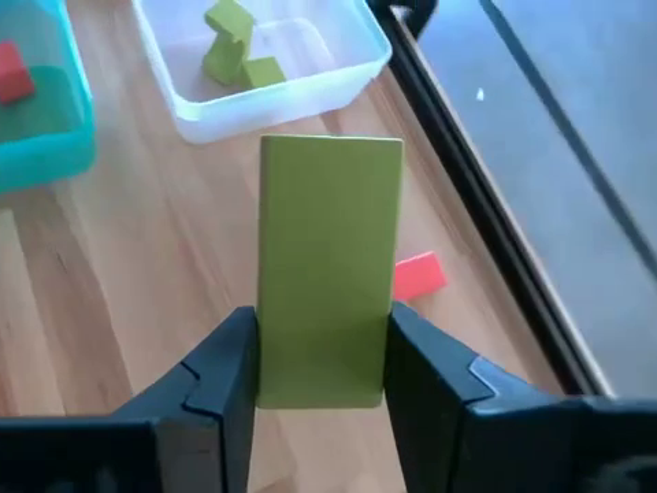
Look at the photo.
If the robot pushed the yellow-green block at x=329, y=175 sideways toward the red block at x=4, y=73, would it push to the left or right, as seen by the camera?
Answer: left
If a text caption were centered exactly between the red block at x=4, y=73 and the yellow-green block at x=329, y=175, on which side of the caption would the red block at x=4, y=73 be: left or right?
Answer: left
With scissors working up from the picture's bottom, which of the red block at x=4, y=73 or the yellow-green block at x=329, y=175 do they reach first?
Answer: the yellow-green block
